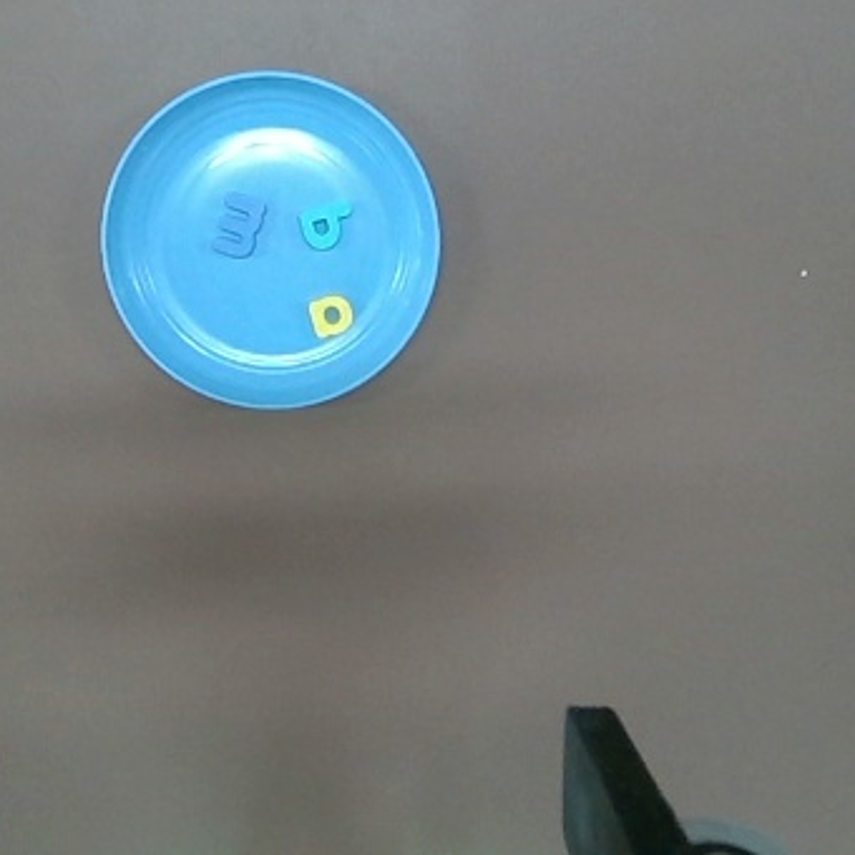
Input: Is the blue plate located at (270, 235) within a radius of 0.6 meters around the gripper fingertips?
Output: Yes
